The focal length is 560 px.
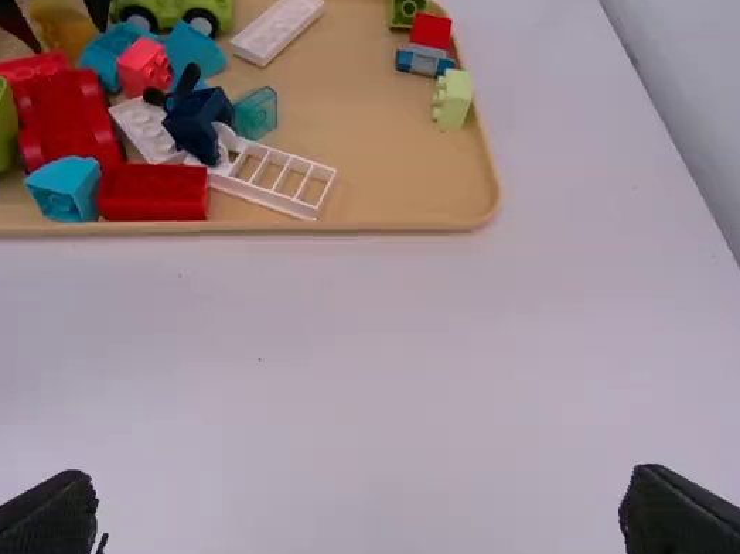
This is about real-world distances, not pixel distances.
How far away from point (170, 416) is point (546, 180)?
1.040ft

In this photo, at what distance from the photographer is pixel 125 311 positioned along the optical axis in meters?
0.324

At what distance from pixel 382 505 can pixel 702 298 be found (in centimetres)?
27.0

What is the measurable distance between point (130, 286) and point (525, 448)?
0.826 ft

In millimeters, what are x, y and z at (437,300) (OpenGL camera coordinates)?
(43, -15, -358)

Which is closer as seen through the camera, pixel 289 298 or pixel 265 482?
pixel 265 482

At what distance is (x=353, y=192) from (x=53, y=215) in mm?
194

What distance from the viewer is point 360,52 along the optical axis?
479 mm

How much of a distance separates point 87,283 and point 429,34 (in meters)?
0.329

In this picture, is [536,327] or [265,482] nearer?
[265,482]

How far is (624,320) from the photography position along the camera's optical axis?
14.58 inches

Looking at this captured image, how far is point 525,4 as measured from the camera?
0.561 metres

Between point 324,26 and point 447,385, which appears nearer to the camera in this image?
point 447,385

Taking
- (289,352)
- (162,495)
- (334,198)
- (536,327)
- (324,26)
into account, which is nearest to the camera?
(162,495)

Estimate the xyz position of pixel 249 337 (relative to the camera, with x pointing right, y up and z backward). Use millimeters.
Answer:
(-71, -36, -326)

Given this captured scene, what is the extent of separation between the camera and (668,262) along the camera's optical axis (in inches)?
15.91

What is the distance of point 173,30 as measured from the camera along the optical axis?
420 mm

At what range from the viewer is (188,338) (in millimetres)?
320

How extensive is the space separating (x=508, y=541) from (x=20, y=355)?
0.929 ft

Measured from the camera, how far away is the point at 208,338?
1.056 feet

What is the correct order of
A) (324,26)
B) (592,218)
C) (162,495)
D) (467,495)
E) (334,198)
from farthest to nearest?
(324,26) > (592,218) > (334,198) > (467,495) > (162,495)

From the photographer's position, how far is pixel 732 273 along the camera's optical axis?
0.408 metres

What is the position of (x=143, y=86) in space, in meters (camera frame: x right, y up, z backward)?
(-0.163, 0.136, -0.398)
